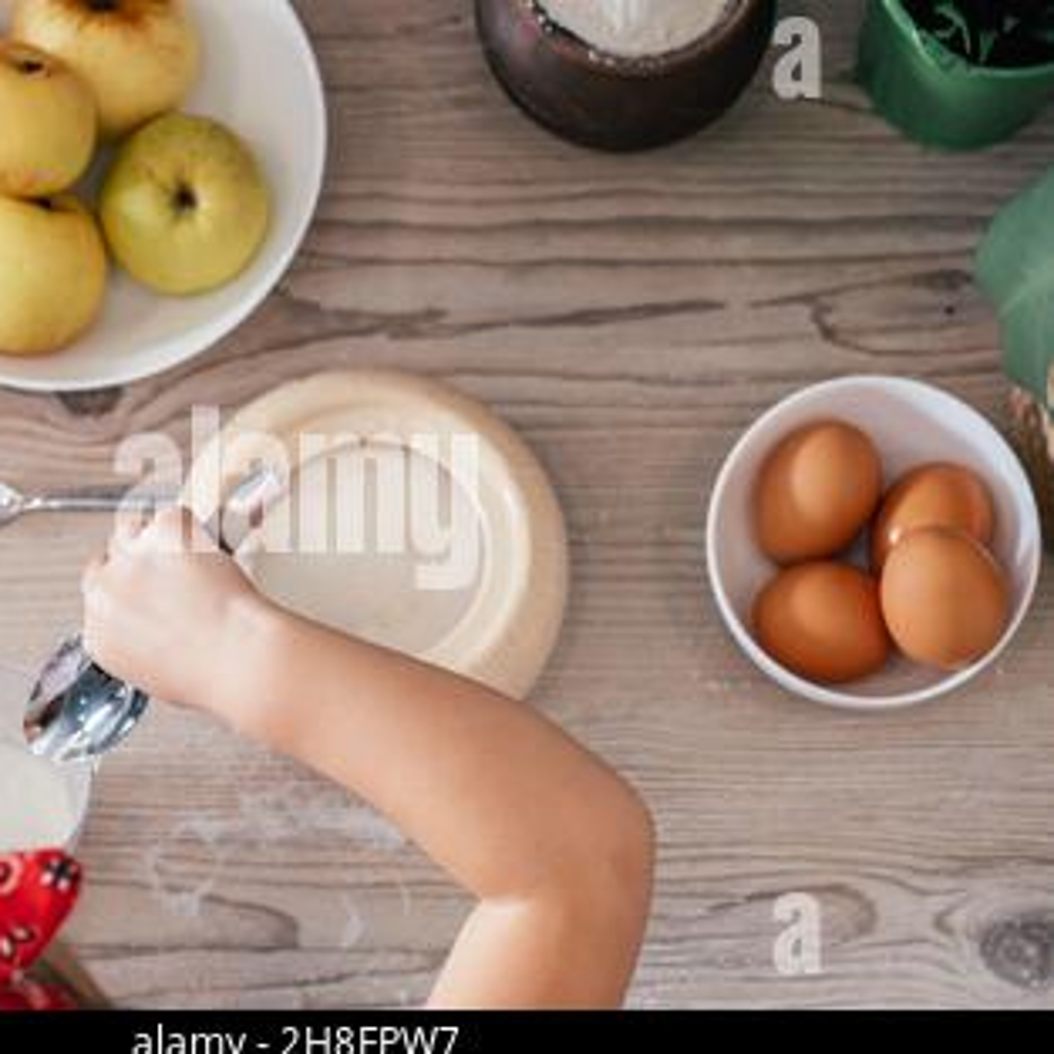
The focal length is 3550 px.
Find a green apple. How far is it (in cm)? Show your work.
Position in the image: (186, 207)
Edges: (183, 294), (186, 116)
Span in pixels = √((186 − 183)² + (294 − 116)²) = 178 px
Real span ≈ 6.4 cm
Depth = focal length × real span / span in pixels = 3550 × 6.4 / 178 = 127.6 cm
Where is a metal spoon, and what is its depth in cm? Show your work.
Position in the image: (99, 695)
Edges: (42, 752), (277, 473)
Span in pixels = √((277 − 42)² + (752 − 473)²) = 365 px
Real span ≈ 13.2 cm
Depth = focal length × real span / span in pixels = 3550 × 13.2 / 365 = 128.4 cm
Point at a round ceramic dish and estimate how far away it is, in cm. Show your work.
Position in the image: (456, 452)
Edges: (271, 392), (564, 614)
Span in pixels = √((564 − 271)² + (614 − 392)²) = 368 px
Real span ≈ 13.4 cm
Depth = focal length × real span / span in pixels = 3550 × 13.4 / 368 = 129.3 cm
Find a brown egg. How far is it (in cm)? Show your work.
Position in the image: (816, 493)
Edges: (772, 560), (857, 429)
Span in pixels = √((857 − 772)² + (560 − 429)²) = 156 px
Real span ≈ 5.6 cm
Depth = focal length × real span / span in pixels = 3550 × 5.6 / 156 = 127.4 cm
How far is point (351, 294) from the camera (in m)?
1.32
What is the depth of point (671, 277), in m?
1.32
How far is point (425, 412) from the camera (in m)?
1.30
